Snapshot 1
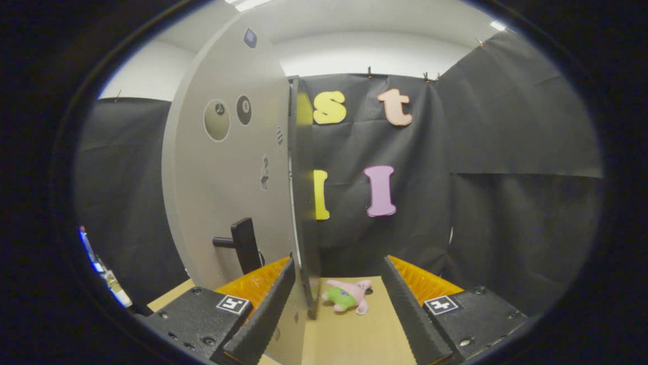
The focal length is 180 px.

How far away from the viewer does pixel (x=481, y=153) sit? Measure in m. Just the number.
0.628

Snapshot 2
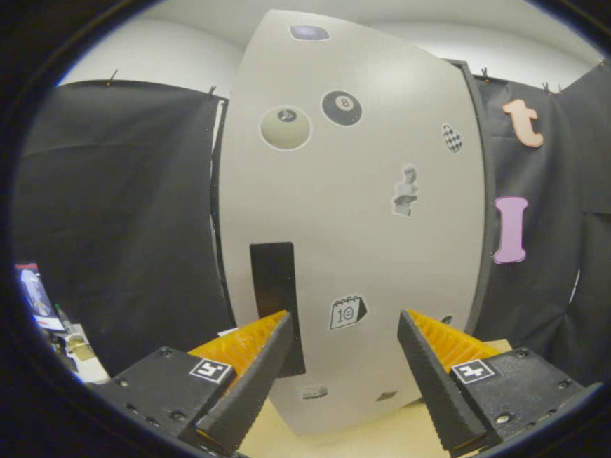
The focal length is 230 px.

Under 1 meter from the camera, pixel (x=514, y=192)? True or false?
True

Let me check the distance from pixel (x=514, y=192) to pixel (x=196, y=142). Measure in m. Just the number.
1.372

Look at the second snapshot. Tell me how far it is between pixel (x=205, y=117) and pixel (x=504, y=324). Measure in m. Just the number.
1.782

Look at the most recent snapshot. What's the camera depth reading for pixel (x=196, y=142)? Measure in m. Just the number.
0.913

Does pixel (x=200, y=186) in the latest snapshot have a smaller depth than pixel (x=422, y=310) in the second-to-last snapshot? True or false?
False

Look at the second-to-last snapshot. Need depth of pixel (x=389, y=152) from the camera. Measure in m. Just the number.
0.900

